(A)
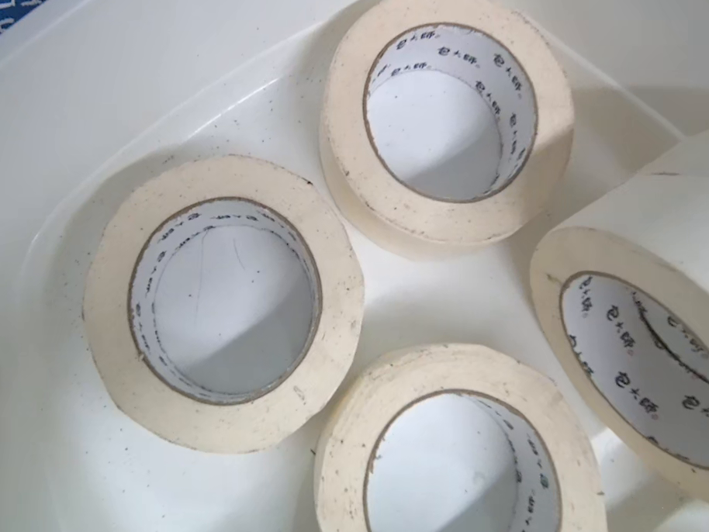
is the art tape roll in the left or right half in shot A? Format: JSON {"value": "left"}
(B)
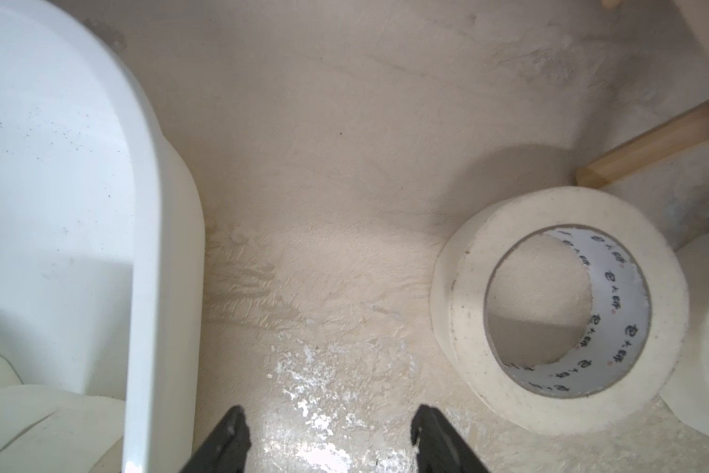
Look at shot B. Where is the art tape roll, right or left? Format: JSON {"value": "right"}
